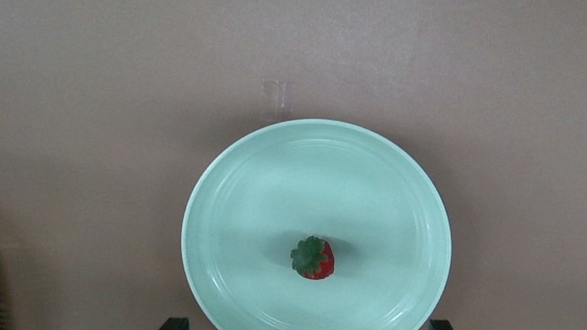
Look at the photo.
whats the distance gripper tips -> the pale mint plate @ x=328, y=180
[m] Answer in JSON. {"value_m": 0.149}
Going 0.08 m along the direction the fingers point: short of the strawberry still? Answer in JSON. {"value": true}
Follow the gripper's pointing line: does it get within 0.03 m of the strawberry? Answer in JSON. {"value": true}
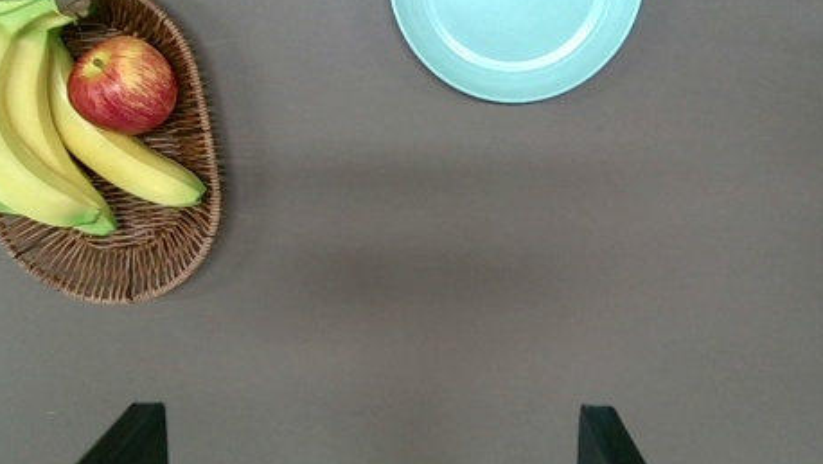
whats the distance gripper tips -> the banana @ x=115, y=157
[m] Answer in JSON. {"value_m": 0.447}
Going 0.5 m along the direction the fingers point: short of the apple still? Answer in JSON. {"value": false}
